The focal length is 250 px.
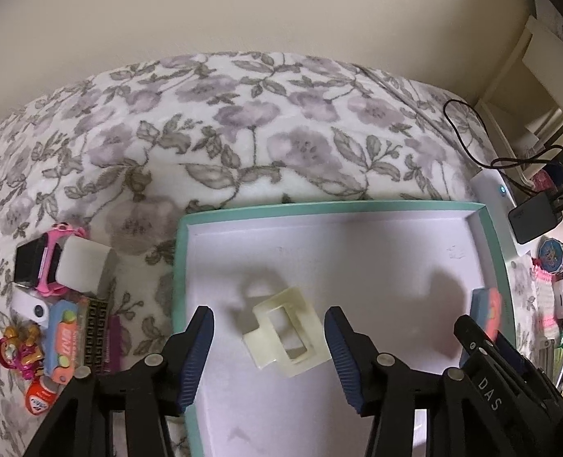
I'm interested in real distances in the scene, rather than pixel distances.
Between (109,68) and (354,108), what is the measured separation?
0.40 meters

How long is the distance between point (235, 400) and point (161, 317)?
81mm

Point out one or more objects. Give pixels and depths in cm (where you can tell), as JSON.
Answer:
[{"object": "blue-orange toy", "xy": [62, 339], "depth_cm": 11.9}, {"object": "red cap", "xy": [40, 396]}, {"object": "shallow teal-rimmed box", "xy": [179, 278], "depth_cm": 14.9}, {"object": "patterned bar", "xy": [95, 337], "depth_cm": 12.9}, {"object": "white cube", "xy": [64, 259], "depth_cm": 13.6}]

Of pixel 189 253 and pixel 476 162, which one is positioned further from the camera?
pixel 476 162

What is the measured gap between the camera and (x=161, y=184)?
0.662 ft

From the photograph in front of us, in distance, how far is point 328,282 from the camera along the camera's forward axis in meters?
0.18

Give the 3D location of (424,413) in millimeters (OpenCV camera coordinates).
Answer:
(125, 151, 142)

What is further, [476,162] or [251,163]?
[476,162]

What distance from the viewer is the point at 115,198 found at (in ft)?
0.64

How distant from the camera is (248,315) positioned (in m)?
0.17

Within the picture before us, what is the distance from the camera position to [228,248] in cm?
18.4

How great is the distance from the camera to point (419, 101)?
303 mm

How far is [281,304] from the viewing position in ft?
0.47

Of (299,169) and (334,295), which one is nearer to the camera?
(334,295)

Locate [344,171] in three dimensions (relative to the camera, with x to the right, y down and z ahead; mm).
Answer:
(58, -53, 223)

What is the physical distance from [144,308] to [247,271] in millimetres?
85

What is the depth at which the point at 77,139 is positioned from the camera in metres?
0.22

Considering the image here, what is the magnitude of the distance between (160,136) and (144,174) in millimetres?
51
